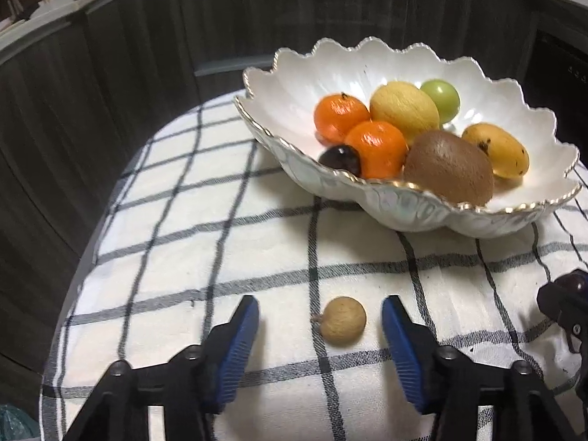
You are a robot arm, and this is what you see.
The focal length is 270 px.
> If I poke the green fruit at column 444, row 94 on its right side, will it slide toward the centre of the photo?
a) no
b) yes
b
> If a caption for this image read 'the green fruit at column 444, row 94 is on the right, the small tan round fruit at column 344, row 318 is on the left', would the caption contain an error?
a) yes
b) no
b
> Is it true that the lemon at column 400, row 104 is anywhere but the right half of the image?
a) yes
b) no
b
